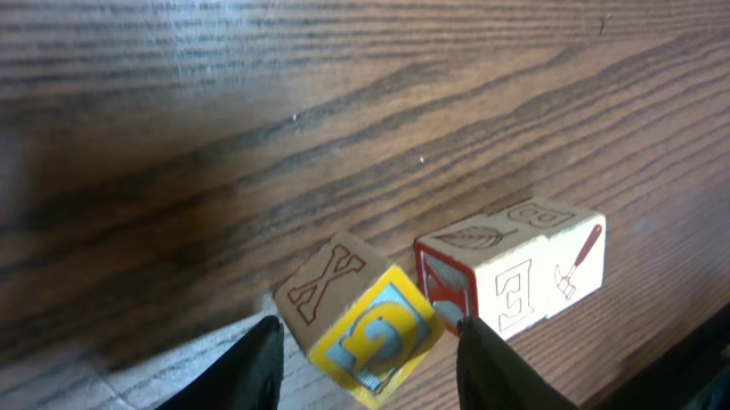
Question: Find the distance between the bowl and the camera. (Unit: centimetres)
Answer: not in this picture

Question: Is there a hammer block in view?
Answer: yes

